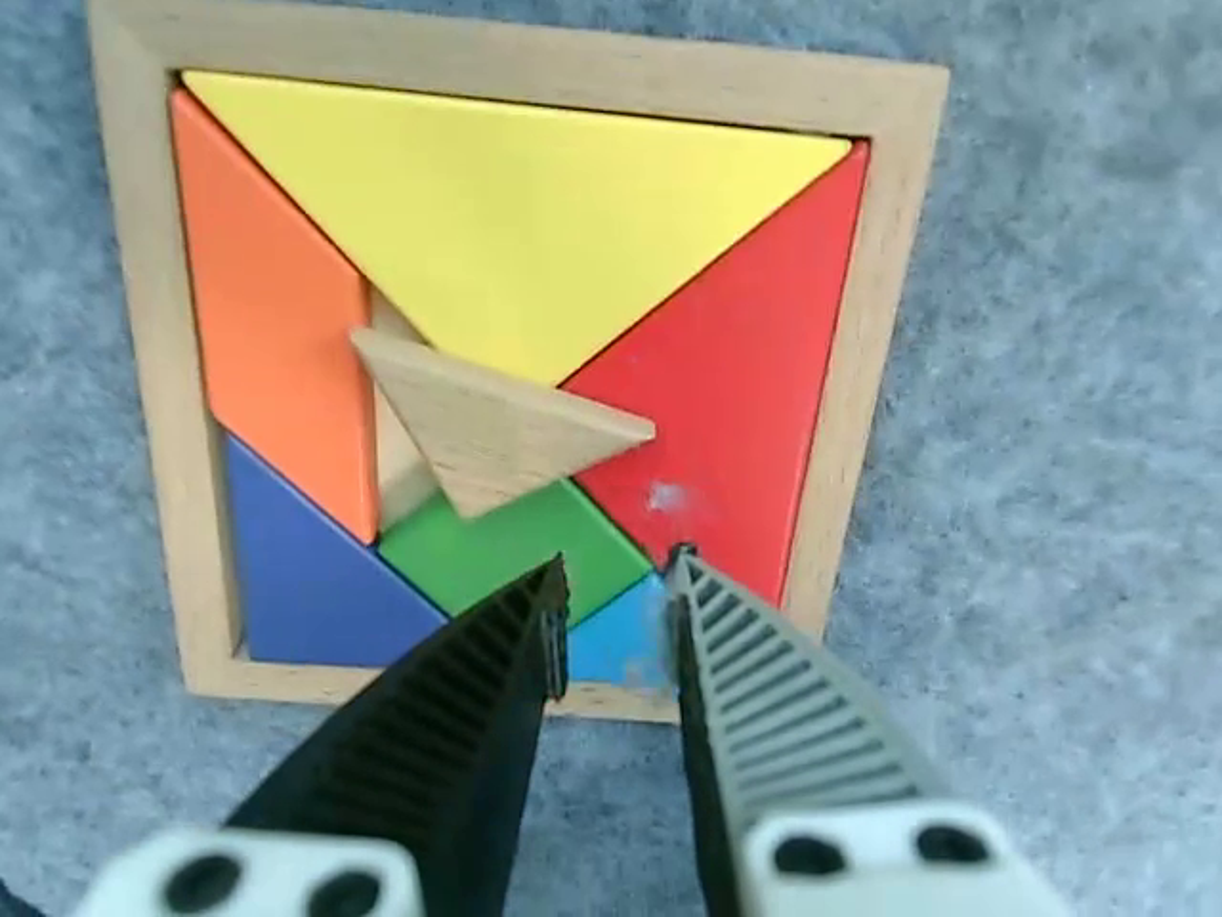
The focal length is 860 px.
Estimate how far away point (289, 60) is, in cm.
12.6
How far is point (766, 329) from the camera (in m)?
0.142
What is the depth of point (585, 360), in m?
0.142
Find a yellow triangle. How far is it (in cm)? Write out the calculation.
Pixel: (524, 230)
Edges: (490, 365), (517, 105)
Apparent size = sqrt((517 - 490)^2 + (365 - 105)^2) = 261 px
Real size ≈ 3.9 cm
Distance = focal length * real size / apparent size = 860 * 3.9 / 261 = 12.9 cm
